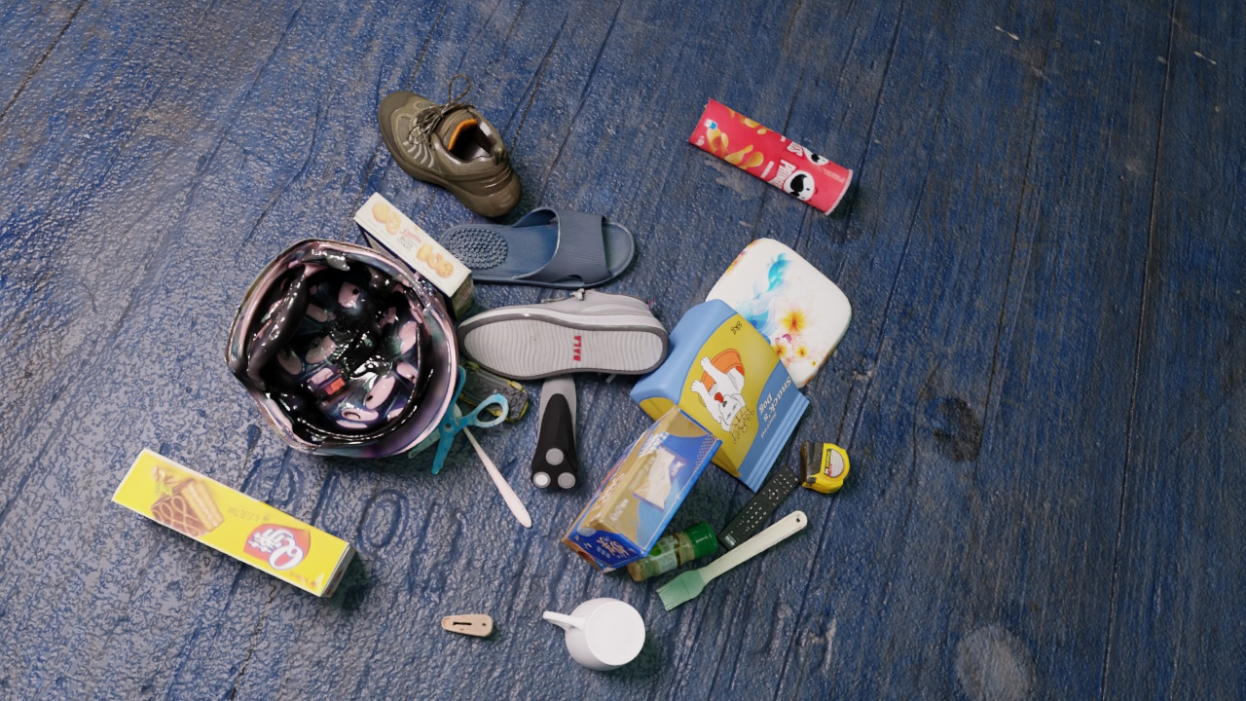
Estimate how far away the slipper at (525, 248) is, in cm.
115.2
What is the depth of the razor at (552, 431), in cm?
110.0
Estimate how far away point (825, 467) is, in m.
1.155
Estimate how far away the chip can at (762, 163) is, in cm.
128.6
